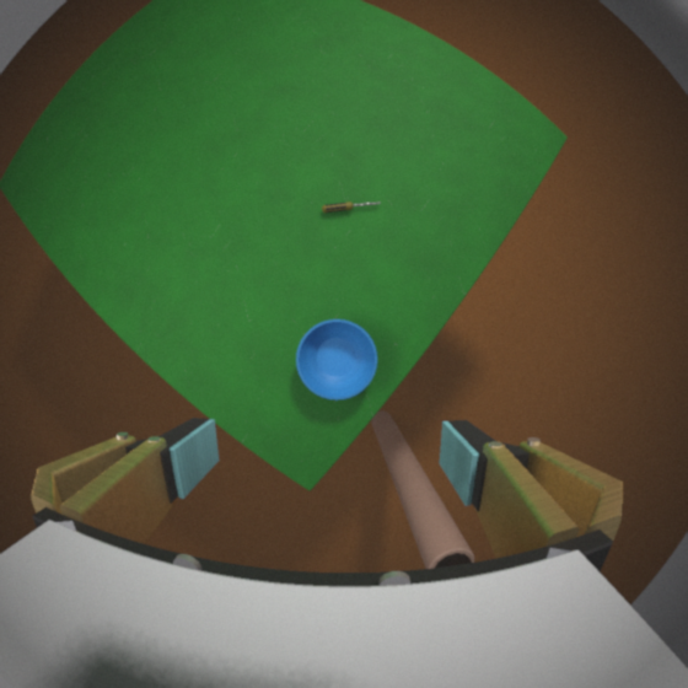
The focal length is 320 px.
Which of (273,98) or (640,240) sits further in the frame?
(640,240)

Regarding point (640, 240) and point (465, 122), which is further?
point (640, 240)

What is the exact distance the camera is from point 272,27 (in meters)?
0.40

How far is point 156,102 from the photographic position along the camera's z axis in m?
0.40

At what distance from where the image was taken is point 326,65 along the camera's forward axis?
411 mm

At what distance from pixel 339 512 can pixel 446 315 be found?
1296mm

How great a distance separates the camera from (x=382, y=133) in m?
0.42

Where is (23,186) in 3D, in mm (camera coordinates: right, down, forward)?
(-714, -352, 398)

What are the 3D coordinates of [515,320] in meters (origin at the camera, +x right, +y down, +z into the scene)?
(0.806, -0.113, 1.368)

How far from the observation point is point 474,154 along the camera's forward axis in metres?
0.43

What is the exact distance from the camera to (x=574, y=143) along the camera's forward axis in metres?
1.31

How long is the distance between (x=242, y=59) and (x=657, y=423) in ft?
9.35

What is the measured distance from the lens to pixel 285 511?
1399mm

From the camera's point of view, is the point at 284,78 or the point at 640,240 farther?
the point at 640,240

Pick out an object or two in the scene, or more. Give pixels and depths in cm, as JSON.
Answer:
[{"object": "screwdriver", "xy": [342, 207], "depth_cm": 42.1}, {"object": "bowl", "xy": [337, 359], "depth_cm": 44.4}]

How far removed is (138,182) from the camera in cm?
41.6

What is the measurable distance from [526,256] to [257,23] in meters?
1.44

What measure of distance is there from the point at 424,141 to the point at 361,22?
12.61 inches
